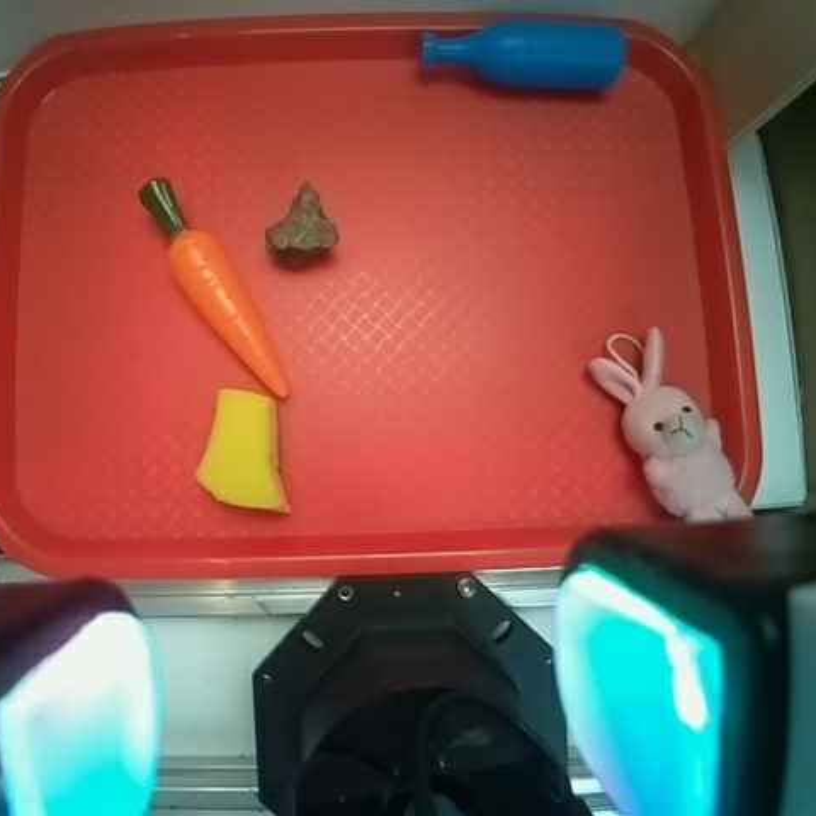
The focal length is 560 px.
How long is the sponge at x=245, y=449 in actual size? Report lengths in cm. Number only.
5.5
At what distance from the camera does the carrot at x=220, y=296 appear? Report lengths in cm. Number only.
27.8
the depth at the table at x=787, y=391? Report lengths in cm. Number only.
30.4
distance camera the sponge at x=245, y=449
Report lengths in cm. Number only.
26.2
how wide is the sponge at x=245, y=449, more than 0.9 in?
yes
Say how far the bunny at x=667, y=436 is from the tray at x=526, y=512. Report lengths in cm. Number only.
7.9
